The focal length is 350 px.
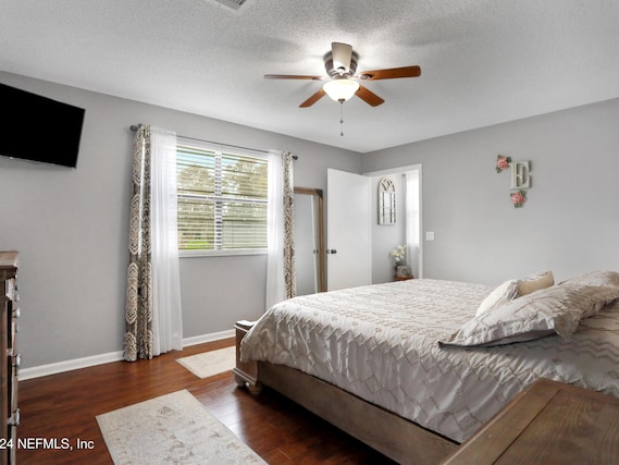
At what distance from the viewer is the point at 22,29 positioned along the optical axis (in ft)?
7.57

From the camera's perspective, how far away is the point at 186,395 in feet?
8.36

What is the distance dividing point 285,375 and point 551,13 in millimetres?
2755

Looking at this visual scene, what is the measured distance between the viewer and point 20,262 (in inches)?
114

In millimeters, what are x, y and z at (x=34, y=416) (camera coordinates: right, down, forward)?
(-1782, 1192, 2316)

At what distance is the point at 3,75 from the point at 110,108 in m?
0.74

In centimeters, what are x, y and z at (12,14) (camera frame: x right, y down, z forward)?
(-179, -131, 216)

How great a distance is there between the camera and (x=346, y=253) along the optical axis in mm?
4906

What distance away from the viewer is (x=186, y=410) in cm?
233

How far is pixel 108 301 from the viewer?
3335 millimetres

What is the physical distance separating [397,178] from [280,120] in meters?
2.95

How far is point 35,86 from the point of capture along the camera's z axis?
2973 millimetres

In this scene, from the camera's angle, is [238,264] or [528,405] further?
[238,264]

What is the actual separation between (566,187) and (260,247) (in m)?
3.44

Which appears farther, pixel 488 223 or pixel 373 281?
pixel 373 281

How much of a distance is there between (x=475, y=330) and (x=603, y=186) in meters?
2.93

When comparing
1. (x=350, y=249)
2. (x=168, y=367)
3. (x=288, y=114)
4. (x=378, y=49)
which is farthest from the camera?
(x=350, y=249)

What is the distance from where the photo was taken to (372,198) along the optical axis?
5.70 m

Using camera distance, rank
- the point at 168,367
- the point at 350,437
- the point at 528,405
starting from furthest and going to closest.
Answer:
the point at 168,367 > the point at 350,437 > the point at 528,405

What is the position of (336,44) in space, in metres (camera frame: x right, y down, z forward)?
(0.18, -1.21, 2.23)

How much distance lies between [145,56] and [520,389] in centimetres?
304

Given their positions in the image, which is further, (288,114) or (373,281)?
(373,281)

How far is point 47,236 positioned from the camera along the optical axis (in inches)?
120
